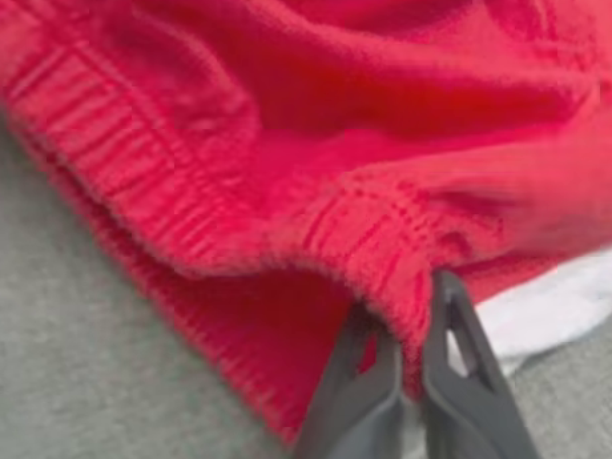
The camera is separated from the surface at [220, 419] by 117 millimetres.
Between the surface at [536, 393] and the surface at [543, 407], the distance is 4 millimetres.
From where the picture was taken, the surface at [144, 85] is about 127 millimetres away.
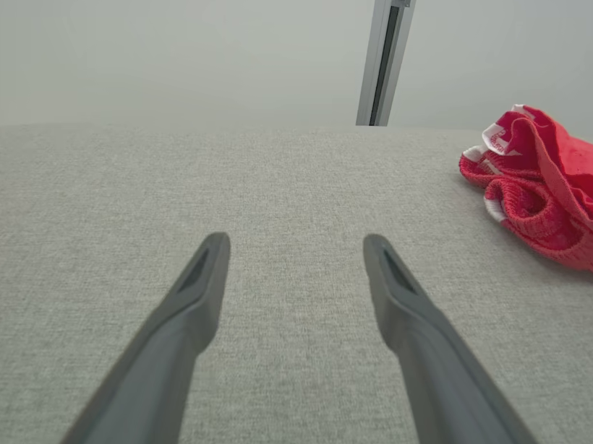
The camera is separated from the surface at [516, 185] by 241 millimetres.
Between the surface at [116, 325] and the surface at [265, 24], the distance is 595 millimetres.
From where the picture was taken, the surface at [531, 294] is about 206 millimetres away.
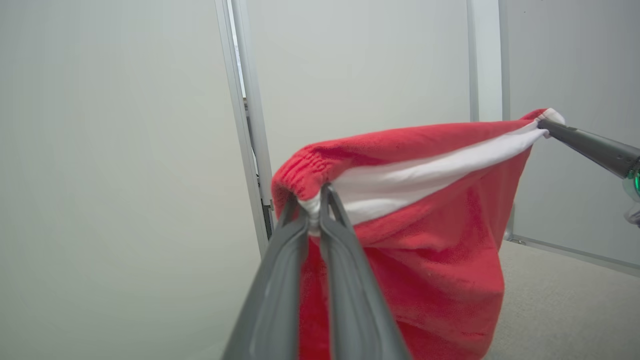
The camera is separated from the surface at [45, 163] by 462 millimetres.
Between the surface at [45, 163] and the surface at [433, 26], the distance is 1203 millimetres.
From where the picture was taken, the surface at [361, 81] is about 806 millimetres away.
